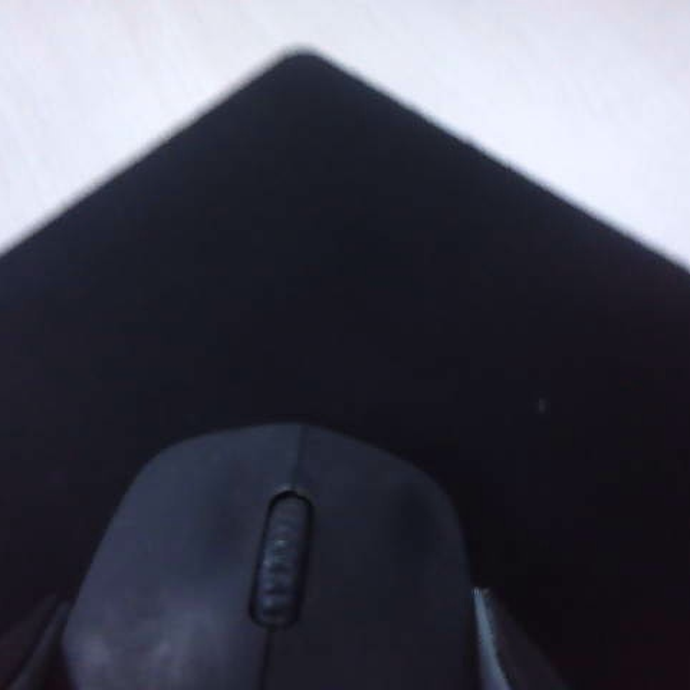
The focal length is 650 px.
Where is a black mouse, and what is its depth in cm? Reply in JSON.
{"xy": [279, 577], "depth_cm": 8.7}
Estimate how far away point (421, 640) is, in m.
0.09
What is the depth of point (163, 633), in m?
0.08
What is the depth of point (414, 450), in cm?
13.3
